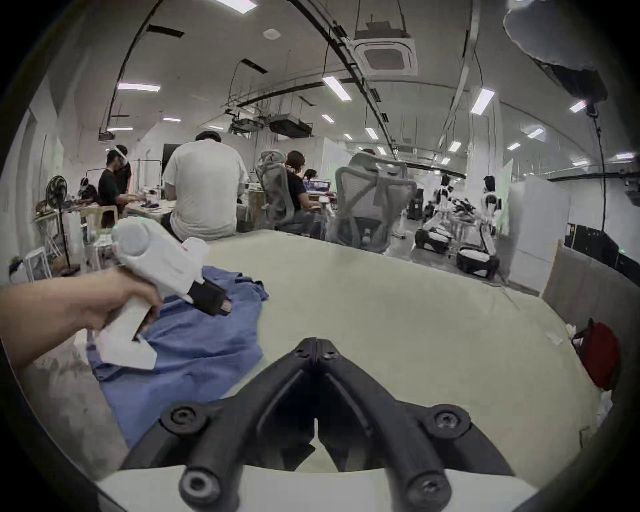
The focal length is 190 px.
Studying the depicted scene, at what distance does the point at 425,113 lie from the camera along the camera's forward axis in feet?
15.987

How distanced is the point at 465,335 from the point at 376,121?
7888 millimetres

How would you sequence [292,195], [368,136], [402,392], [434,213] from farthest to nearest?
[368,136]
[434,213]
[292,195]
[402,392]

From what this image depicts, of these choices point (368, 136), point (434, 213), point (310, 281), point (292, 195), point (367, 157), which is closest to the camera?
point (310, 281)

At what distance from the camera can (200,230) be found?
94.1 cm

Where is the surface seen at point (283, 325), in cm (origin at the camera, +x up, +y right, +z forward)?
(-15.7, -8.2, 40.8)

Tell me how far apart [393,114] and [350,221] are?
7.319 meters

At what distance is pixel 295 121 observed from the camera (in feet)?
18.284

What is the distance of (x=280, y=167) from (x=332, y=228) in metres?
0.682

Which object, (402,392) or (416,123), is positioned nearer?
(402,392)

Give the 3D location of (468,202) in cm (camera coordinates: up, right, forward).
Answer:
(77.4, 214.6, 212.8)

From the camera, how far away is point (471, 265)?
2213 millimetres

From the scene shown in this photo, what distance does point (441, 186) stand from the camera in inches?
118.60

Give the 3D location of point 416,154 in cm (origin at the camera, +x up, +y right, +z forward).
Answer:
(426.1, 405.0, 657.6)

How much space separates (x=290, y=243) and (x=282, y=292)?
1.743ft

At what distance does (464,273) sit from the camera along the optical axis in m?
2.300

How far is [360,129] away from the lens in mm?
6491

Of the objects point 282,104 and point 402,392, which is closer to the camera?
point 402,392

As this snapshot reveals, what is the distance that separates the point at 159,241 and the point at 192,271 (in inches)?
2.36

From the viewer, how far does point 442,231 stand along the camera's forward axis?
3.396m

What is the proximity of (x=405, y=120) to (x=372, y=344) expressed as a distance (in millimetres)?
8267

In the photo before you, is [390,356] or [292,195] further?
[292,195]

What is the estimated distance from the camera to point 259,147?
676.6 cm
